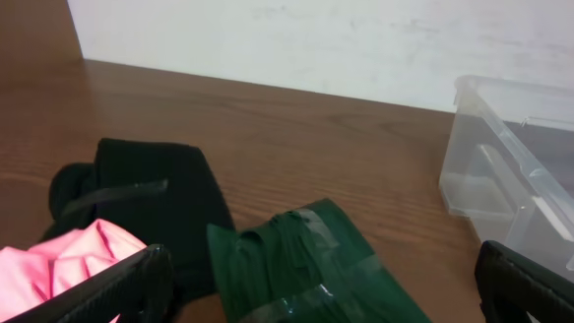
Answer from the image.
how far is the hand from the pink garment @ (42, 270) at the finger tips approximately 19.3 cm
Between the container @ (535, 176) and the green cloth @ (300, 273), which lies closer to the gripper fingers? the green cloth
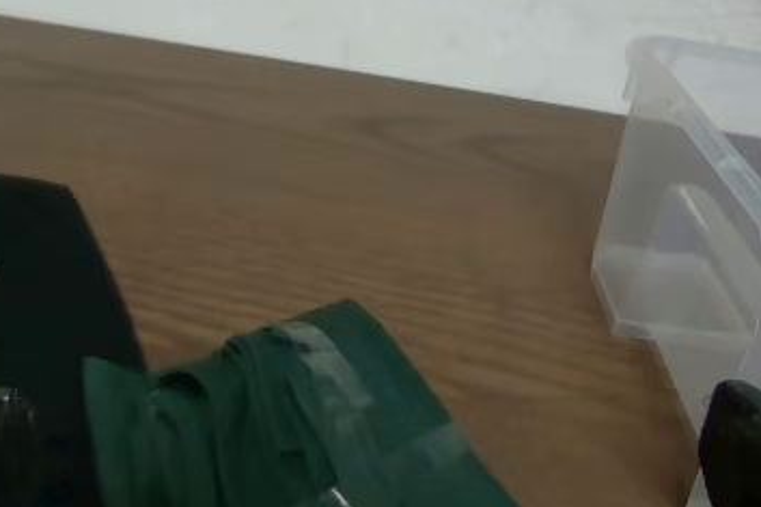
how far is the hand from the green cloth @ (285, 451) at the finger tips approximately 14.1 cm
